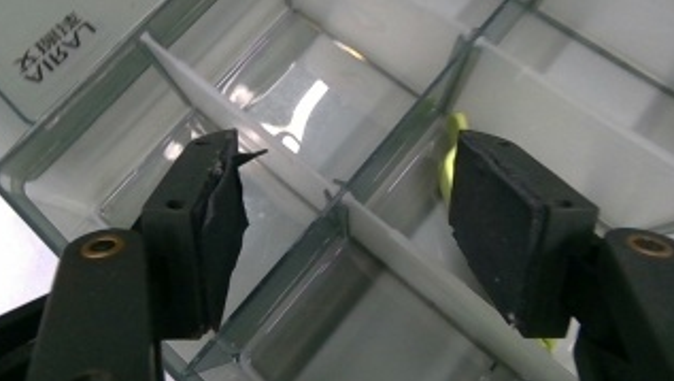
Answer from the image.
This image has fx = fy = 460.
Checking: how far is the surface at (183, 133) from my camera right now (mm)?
147 millimetres
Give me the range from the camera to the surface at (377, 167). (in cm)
11.9 centimetres
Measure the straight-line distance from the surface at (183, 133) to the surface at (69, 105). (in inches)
1.8 inches
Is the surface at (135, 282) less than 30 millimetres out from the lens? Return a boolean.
False
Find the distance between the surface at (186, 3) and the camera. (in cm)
11.5 centimetres
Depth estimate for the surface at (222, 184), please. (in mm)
84 millimetres
